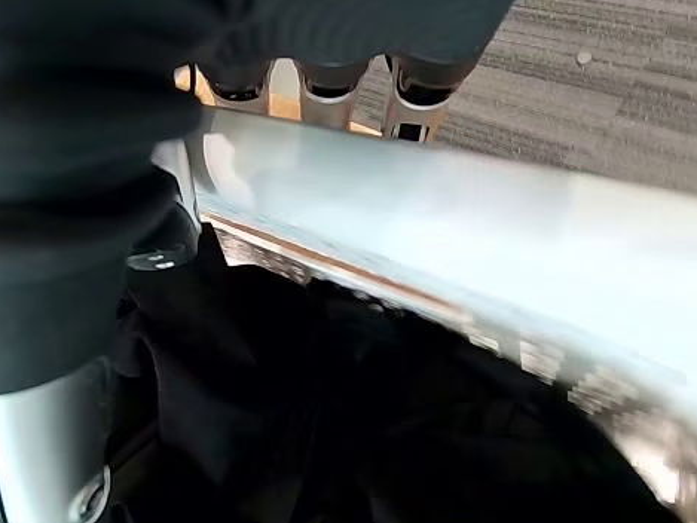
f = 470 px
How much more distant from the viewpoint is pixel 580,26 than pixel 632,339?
62.0 cm
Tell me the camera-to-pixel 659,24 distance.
66.7 cm
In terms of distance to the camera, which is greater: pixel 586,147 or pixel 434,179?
Pixel 586,147
